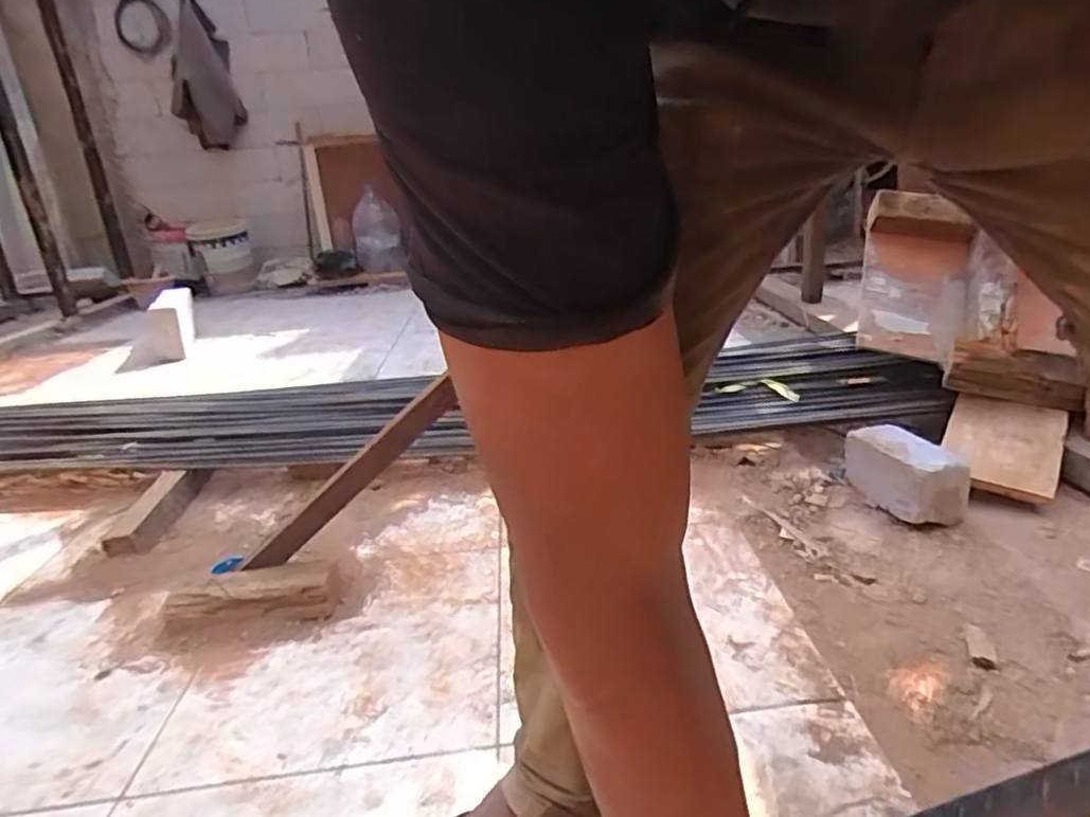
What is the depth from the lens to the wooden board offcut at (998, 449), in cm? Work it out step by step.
Opposite edges: (941, 441), (1062, 461)
True size across the view ~ 21.6 cm
Apparent size = sqrt((1062 - 941)**2 + (461 - 441)**2) = 123 px
Focal length ~ 660 px
Distance from the camera = focal length * true size / apparent size = 660 * 21.6 / 123 = 115.9 cm
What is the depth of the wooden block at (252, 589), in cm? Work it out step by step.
Opposite edges: (168, 595), (341, 594)
True size across the view ~ 25.1 cm
Apparent size = sqrt((341 - 168)**2 + (595 - 594)**2) = 173 px
Distance from the camera = focal length * true size / apparent size = 660 * 25.1 / 173 = 95.8 cm
